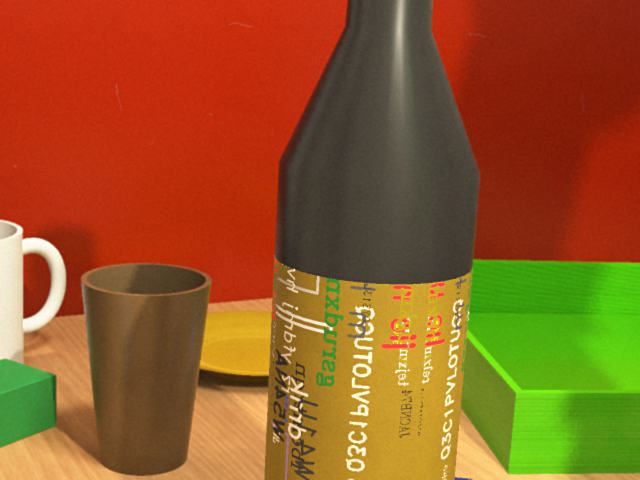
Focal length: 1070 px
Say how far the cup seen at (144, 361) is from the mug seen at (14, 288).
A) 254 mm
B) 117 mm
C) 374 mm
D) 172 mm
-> D
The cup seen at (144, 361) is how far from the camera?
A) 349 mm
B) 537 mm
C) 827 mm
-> B
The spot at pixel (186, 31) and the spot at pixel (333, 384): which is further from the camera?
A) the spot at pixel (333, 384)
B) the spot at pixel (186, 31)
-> B
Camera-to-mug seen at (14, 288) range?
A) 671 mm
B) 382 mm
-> A
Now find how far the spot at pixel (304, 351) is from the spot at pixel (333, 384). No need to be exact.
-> 16 mm
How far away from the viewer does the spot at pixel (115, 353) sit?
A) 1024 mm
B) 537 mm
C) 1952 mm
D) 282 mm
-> B
